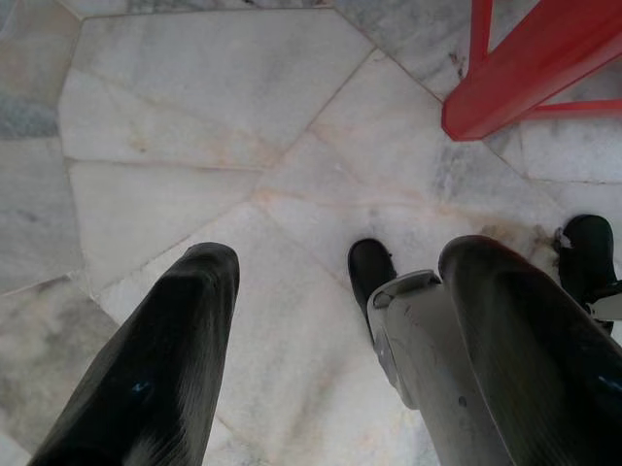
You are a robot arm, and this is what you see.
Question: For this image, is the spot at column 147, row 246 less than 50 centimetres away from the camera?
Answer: No.

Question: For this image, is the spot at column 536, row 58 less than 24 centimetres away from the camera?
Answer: No.

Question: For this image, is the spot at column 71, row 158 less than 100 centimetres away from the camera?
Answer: Yes.

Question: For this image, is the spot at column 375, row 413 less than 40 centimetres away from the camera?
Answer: No.

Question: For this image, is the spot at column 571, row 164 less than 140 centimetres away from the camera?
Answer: Yes.

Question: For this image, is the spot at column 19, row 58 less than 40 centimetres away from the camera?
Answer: No.

